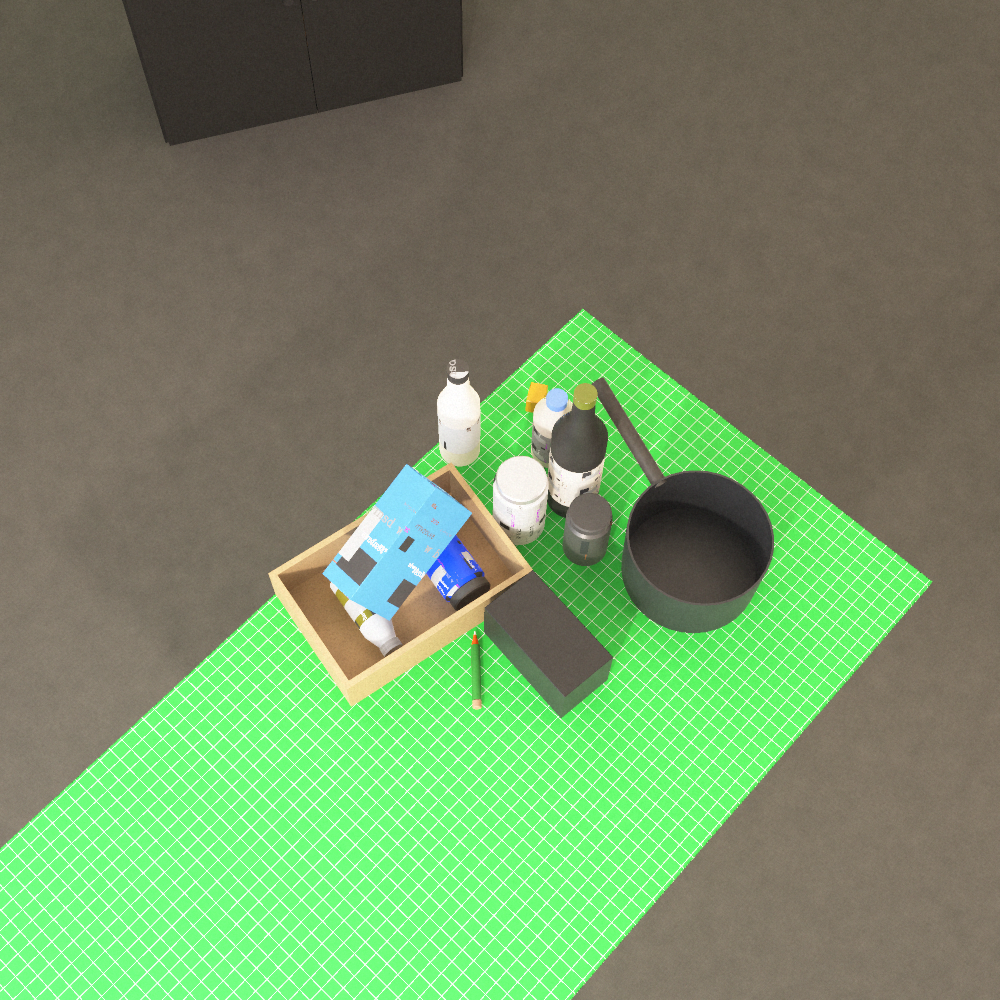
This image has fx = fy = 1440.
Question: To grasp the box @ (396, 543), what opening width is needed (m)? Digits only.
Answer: 0.11

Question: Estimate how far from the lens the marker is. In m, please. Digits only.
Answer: 1.96

